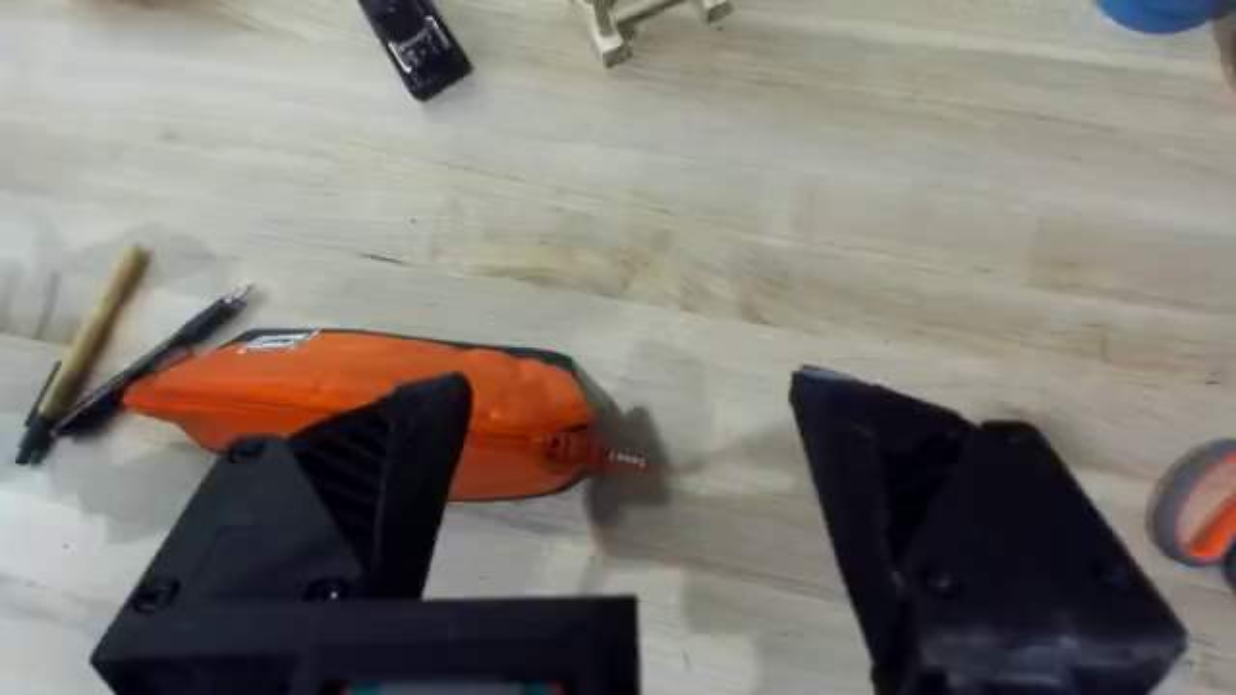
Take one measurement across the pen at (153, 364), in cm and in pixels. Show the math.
True size ≈ 14.1 cm
Edge pixels: (60, 435), (248, 294)
Apparent size = √((248 − 60)² + (435 − 294)²) = 235 px
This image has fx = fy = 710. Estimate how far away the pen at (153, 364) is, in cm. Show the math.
Distance = focal length × true size ÷ apparent size = 710 × 14.1 ÷ 235 = 42.6 cm
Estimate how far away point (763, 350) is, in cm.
39.0
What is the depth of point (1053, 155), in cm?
39.2
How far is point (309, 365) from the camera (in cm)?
33.3
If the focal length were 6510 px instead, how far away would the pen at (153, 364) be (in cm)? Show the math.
Distance = focal length × true size ÷ apparent size = 6510 × 14.1 ÷ 235 = 390.6 cm
